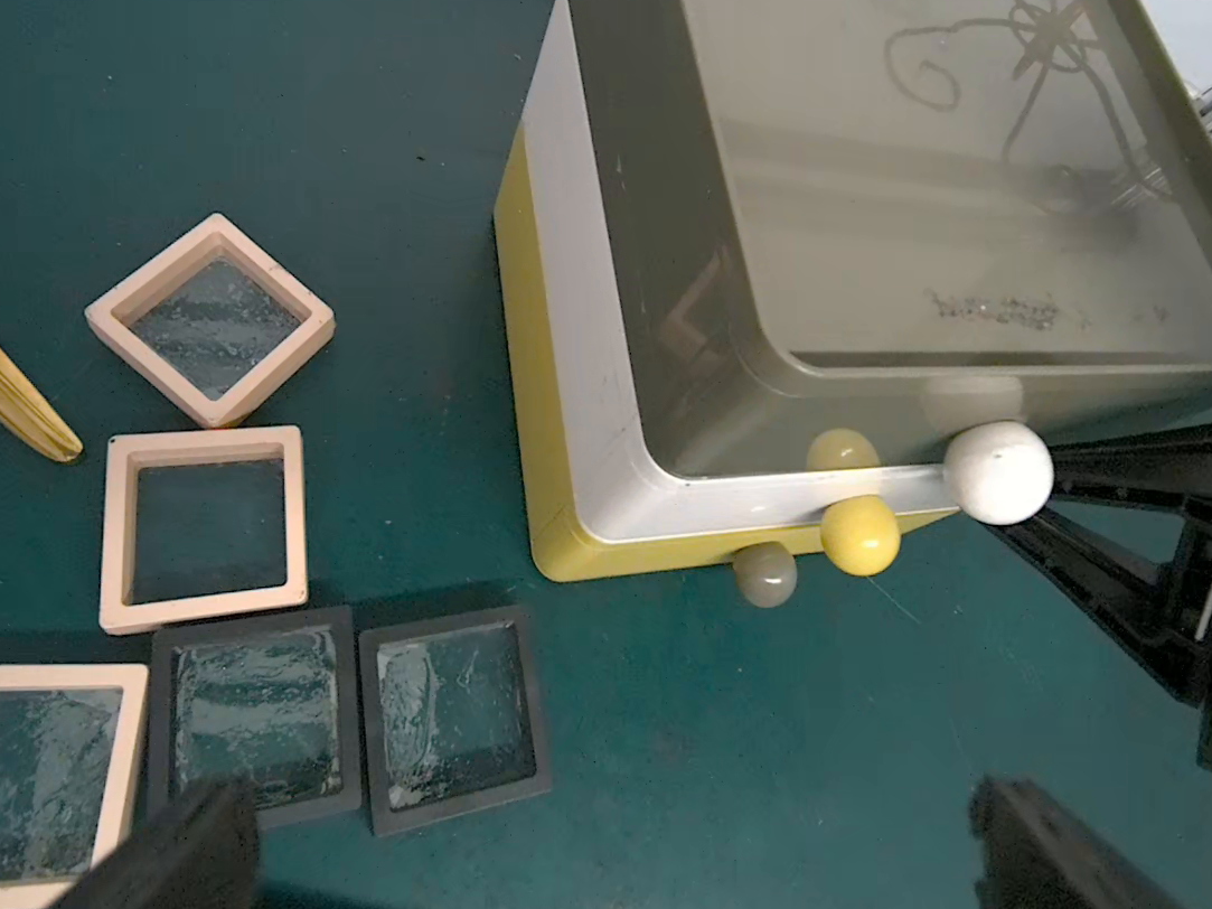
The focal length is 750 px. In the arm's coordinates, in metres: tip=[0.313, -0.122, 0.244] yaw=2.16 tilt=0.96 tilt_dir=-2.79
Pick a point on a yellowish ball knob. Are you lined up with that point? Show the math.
Yellowish ball knob: at (862, 536)
Going straight down, the gripper lands at: (431, 808)
Gap right in the image ≈ 0.126 m
Gap up in the image ≈ 0.079 m
Image right, in the arm's axes = (cos(yaw), sin(yaw)) = (cos(2.16), sin(2.16)) = (-0.556, 0.831)
Image up, in the arm's axes = (-sin(yaw), cos(yaw)) = (-0.831, -0.556)
Move = gap right · image right + gap up · image up = 0.126 · (-0.556, 0.831) + 0.079 · (-0.831, -0.556) = (-0.136, 0.061) m
Goal = tip + move = (0.313, -0.122) + (-0.136, 0.061) = (0.177, -0.061) m
Length of the move = √((-0.136)² + 0.061²) = 0.149 m
Lined up (within 0.02 m)? 0.149 ≥ 0.02, so no
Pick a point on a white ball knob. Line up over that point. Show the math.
White ball knob: at (996, 466)
Going straight down, the gripper lands at: (431, 808)
Gap right in the image ≈ 0.125 m
Gap up in the image ≈ 0.080 m
Image right, in the arm's axes = (cos(yaw), sin(yaw)) = (cos(2.16), sin(2.16)) = (-0.556, 0.831)
Image up, in the arm's axes = (-sin(yaw), cos(yaw)) = (-0.831, -0.556)
Move = gap right · image right + gap up · image up = 0.125 · (-0.556, 0.831) + 0.080 · (-0.831, -0.556) = (-0.136, 0.059) m
Goal = tip + move = (0.313, -0.122) + (-0.136, 0.059) = (0.177, -0.063) m
Length of the move = √((-0.136)² + 0.059²) = 0.148 m
Lined up before moving (within 0.02 m)? 0.148 ≥ 0.02, so no
